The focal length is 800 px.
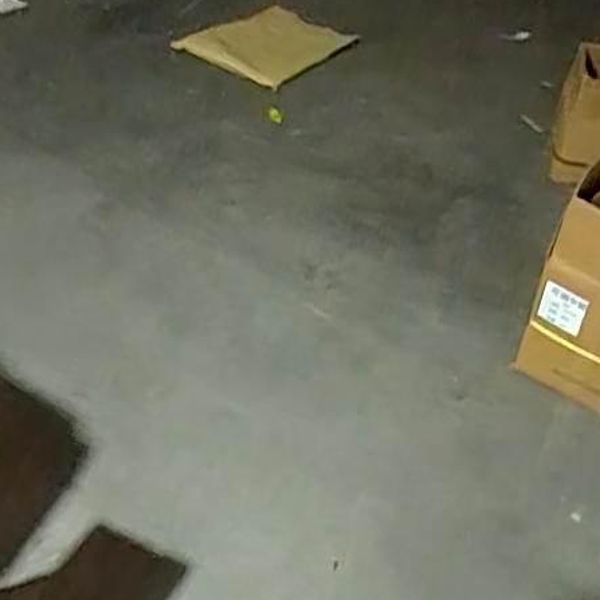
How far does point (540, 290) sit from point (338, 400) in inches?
19.26

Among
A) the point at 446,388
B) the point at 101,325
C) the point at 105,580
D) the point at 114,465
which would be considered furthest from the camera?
the point at 101,325

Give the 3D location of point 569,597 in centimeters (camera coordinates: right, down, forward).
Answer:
(48.4, 53.5, 138.8)

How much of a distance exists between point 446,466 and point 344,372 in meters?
0.316

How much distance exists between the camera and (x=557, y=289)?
1.642m

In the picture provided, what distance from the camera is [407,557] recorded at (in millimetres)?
1463

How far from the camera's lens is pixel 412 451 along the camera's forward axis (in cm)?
165.7

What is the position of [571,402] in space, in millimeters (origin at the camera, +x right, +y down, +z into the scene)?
(588, 222, 1703)

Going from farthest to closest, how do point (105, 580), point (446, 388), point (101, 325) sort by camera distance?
point (101, 325) → point (446, 388) → point (105, 580)

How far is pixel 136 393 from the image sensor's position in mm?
1680

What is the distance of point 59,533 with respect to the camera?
143.3 centimetres

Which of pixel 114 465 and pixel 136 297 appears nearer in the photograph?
pixel 114 465

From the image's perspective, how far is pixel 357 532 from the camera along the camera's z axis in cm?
148.7

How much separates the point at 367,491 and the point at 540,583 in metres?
0.364

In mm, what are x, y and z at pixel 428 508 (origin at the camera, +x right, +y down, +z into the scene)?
(253, 409, 1545)

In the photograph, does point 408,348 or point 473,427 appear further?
point 408,348

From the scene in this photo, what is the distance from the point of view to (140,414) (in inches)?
64.59

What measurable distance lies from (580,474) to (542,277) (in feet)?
1.356

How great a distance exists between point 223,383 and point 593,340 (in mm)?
790

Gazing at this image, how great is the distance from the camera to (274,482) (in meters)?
1.545

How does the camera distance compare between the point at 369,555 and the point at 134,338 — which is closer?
the point at 369,555

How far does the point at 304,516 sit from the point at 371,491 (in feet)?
0.478

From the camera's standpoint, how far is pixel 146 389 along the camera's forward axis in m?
1.689
